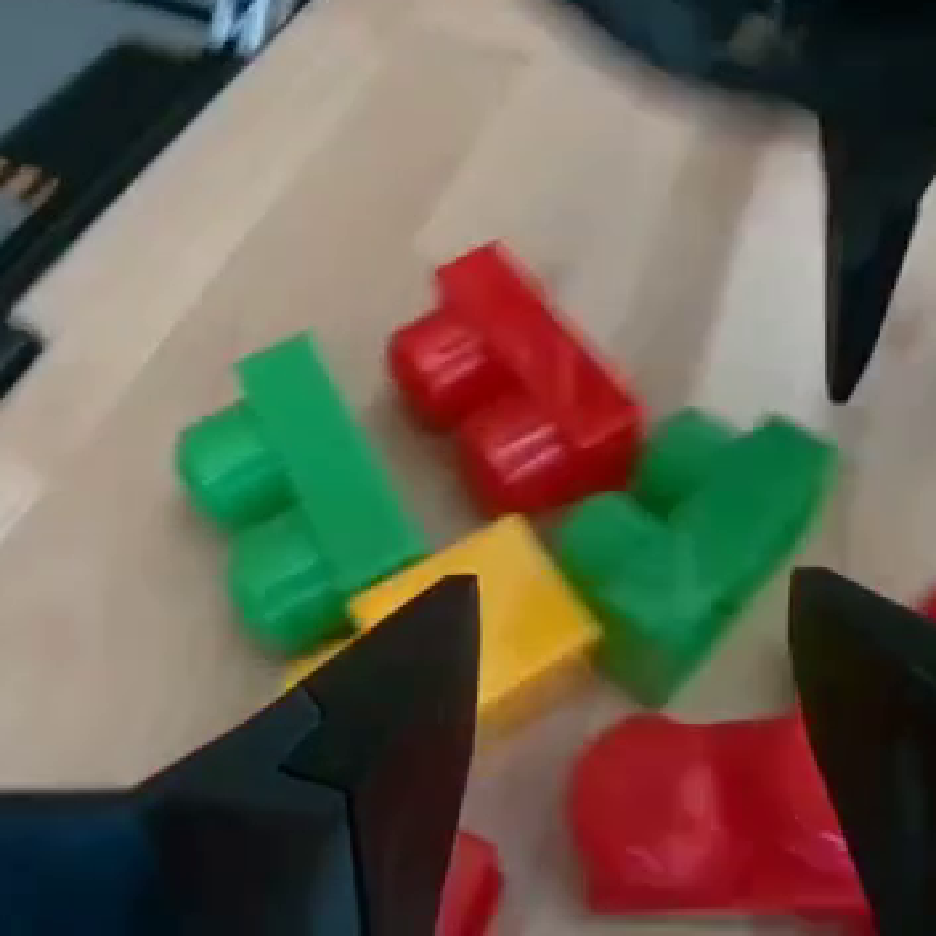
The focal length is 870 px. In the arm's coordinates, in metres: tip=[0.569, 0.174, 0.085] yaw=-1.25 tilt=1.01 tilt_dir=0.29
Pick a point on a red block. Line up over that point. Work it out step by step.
Red block: at (714, 810)
Spot straight below the gripper: (591, 751)
Offset right in the picture: about 0.020 m
Offset up in the picture: about -0.011 m
Picture right, in the arm's axes = (cos(yaw), sin(yaw)) = (cos(-1.25), sin(-1.25)) = (0.315, -0.949)
Picture up, in the arm's axes = (-sin(yaw), cos(yaw)) = (0.949, 0.315)
Move = offset right * picture right + offset up * picture up = 0.020 * (0.315, -0.949) + (-0.011) * (0.949, 0.315) = (-0.004, -0.022) m
New position = tip + move = (0.569, 0.174) + (-0.004, -0.022) = (0.565, 0.152) m
Length of the move = sqrt((-0.004)^2 + (-0.022)^2) = 0.022 m
Lined up before moving (within 0.02 m)? 0.022 >= 0.02, so no
